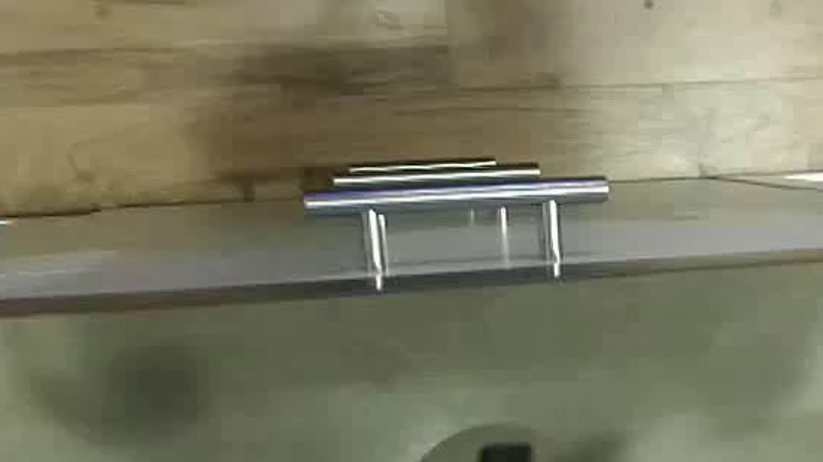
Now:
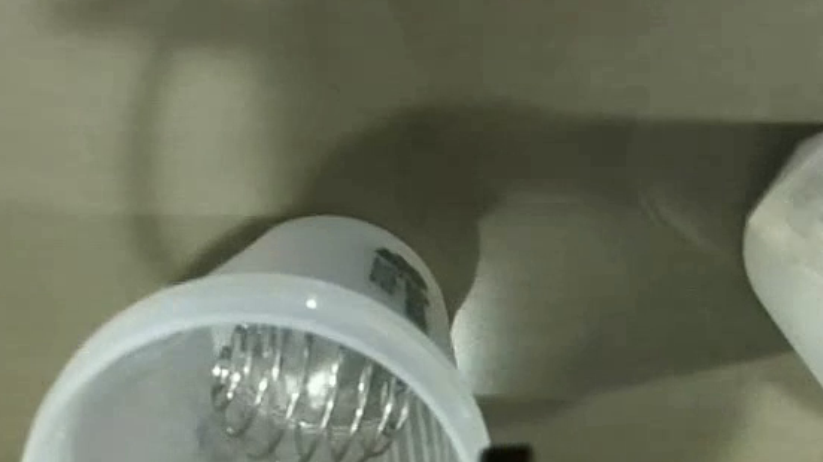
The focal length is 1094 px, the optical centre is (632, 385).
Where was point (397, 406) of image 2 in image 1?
out of view
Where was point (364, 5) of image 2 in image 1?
[540, 367]
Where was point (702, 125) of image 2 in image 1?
out of view
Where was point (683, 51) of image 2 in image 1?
[805, 356]
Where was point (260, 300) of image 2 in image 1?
out of view
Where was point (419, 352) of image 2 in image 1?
out of view
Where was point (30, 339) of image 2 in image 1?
out of view
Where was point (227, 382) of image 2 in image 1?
out of view
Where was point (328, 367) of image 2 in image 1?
out of view
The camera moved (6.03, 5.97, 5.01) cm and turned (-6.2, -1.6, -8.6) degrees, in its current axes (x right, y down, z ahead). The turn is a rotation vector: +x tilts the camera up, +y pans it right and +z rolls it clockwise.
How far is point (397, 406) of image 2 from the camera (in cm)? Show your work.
Same point in image 1: out of view, so can't triangulate
Depth ≈ 32.2 cm
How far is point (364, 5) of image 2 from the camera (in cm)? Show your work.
Same point in image 1: (540, 367)
Lens distortion: small
Without the rotation = (540, 367) rotated by (6.2, 1.6, 8.6) degrees = (583, 237)
Disparity in y = 237 - 5 = 232 px
Pixels from centre = 237 - 385 = -148 px
Depth = (focal length × move down - pixels from centre × move ahead) / disparity = (1094 × 5.97 - (-148) × 5.01) / 232 = (6531.18 - (-741.48)) / 232 = 7272.66 / 232 = 31.3 cm
